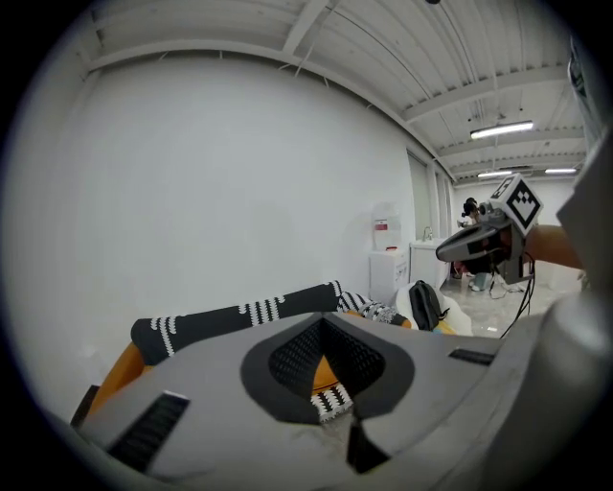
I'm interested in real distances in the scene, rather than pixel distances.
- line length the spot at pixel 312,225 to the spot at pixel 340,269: 45.5 centimetres
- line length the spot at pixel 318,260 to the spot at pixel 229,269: 62.9 centimetres
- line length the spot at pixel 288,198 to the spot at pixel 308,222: 22.5 centimetres
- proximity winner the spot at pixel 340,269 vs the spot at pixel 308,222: the spot at pixel 308,222
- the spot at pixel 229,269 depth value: 80.0 centimetres
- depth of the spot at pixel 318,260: 109.9 centimetres
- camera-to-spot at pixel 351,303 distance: 98.6 centimetres
